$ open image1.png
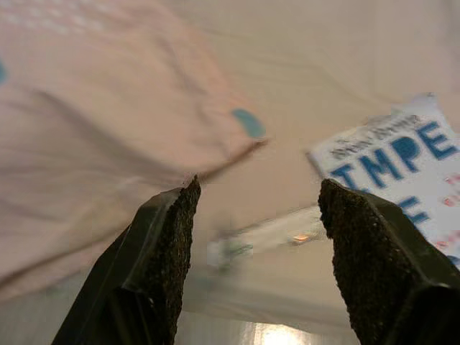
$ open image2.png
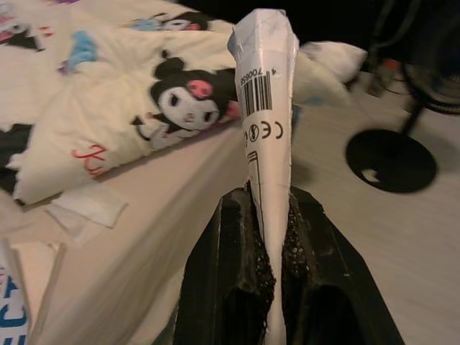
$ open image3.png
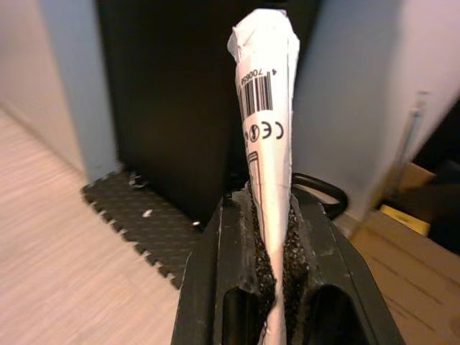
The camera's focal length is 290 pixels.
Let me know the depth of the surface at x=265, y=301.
Roughly 6.2 centimeters from the viewpoint.
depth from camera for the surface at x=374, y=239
64.0 centimeters or so.
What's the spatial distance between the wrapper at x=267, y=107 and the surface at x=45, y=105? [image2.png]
Looks like 56.2 centimeters.
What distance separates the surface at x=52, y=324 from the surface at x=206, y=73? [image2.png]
It's about 42.3 centimeters.
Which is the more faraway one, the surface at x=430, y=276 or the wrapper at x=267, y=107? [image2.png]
The surface at x=430, y=276 is deeper.
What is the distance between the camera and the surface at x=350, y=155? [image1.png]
29.1 centimeters.
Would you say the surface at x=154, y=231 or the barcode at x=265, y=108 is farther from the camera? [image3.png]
The surface at x=154, y=231, I'd say.
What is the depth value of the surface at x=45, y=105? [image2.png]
Estimated at 52.2 centimeters.
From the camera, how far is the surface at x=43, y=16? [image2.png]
Roughly 76.9 centimeters from the viewpoint.
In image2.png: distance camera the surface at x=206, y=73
The surface at x=206, y=73 sits about 50.8 centimeters away.
